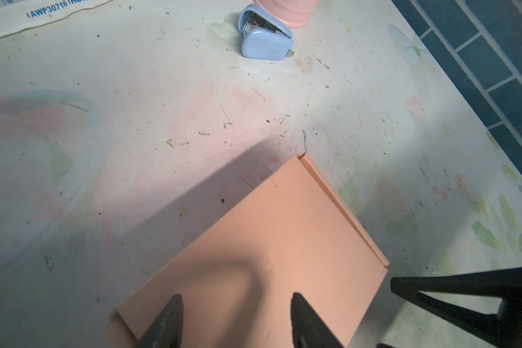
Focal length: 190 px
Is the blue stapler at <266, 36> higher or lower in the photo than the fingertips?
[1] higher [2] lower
1

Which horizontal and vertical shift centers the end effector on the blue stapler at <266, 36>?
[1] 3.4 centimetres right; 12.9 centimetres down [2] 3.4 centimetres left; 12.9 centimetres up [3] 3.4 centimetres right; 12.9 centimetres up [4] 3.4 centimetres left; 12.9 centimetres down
3

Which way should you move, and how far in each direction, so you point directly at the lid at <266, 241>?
2.0 centimetres right; 0.6 centimetres up

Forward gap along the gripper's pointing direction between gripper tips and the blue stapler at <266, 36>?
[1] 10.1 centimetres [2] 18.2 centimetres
2

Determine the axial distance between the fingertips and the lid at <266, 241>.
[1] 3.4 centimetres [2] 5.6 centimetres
1

